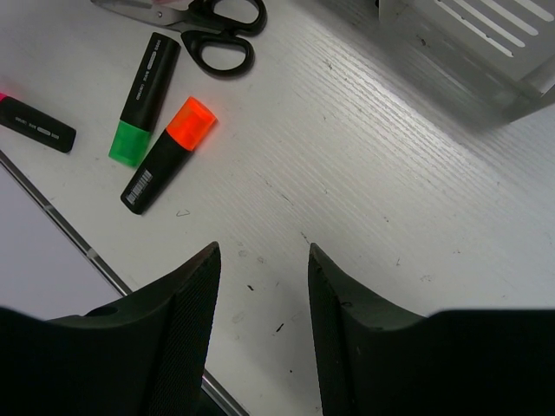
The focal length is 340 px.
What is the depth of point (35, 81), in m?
0.309
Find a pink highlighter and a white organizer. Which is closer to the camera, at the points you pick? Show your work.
Pink highlighter: pixel (35, 121), depth ~ 29.7 cm
White organizer: pixel (468, 44), depth ~ 19.1 cm
Compare the depths: 19.1 < 29.7
Answer: white organizer
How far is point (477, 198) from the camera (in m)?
0.219
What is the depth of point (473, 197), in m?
0.219
